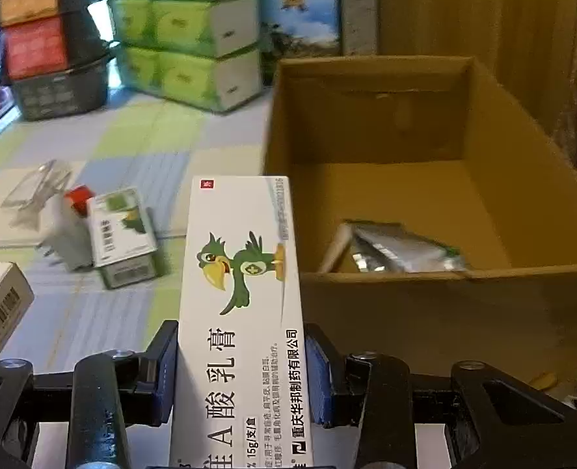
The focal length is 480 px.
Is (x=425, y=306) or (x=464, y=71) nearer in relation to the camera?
(x=425, y=306)

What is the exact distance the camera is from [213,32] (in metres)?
0.609

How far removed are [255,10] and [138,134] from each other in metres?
0.248

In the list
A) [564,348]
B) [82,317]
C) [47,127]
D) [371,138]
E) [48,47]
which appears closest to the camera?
[564,348]

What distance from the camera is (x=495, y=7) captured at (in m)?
0.790

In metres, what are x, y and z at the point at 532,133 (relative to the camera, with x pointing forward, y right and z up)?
(0.351, 0.196, 0.078)

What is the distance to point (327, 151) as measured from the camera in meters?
0.550

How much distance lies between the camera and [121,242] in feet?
1.395

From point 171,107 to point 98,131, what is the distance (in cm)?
11.8

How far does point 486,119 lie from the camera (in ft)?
1.499

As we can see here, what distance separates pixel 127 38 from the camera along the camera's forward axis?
72.9cm

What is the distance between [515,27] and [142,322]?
0.851 metres

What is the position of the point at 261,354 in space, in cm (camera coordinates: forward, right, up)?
(12.9, -0.7, -3.2)

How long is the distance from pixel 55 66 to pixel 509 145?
640 millimetres

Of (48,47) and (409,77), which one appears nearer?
(409,77)

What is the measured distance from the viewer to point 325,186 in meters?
0.527

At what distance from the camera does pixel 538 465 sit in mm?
58

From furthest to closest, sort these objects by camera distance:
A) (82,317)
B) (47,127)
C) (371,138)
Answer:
(47,127), (371,138), (82,317)

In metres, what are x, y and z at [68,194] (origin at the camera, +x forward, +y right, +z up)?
(0.507, -0.244, 0.043)

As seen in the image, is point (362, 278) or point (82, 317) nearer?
point (362, 278)

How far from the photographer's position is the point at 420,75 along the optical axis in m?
0.487

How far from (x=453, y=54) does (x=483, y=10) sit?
0.344 feet

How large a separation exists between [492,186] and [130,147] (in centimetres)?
45.7
